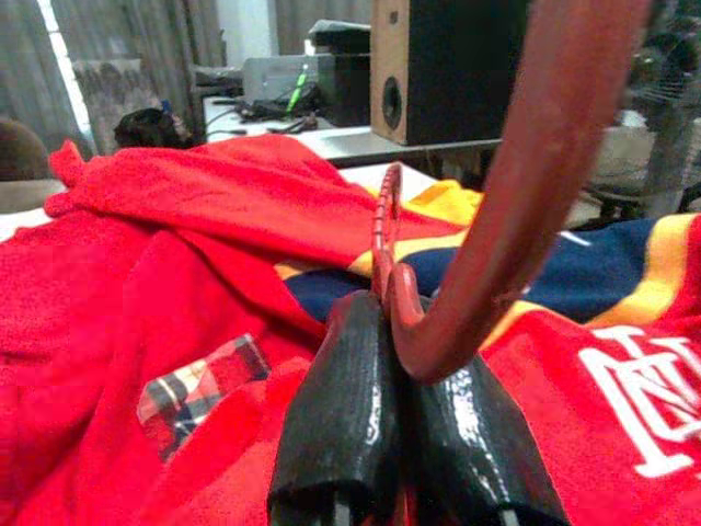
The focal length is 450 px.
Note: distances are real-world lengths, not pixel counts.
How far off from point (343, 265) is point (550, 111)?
0.246 meters

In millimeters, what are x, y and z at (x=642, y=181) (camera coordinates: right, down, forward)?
(542, -153, 822)

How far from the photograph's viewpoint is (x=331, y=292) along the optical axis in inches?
10.95

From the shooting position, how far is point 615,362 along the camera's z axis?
21.5cm

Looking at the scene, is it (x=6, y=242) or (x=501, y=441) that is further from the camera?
(x=6, y=242)

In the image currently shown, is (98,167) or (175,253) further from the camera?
(98,167)

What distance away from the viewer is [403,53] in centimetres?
91.2

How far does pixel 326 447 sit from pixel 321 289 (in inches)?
8.89

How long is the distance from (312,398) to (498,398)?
1.04 inches

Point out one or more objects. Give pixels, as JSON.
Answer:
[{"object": "hanger", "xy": [548, 164]}]

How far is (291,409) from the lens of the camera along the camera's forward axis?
6.5 centimetres

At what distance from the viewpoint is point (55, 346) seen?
259mm

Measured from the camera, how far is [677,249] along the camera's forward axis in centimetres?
27.0

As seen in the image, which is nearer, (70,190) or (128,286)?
(128,286)

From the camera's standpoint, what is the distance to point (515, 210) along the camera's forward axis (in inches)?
1.87

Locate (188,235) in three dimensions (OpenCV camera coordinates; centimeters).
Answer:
(-11.6, -1.9, 31.0)

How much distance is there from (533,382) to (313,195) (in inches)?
8.83

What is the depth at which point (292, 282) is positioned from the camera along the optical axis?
288 millimetres
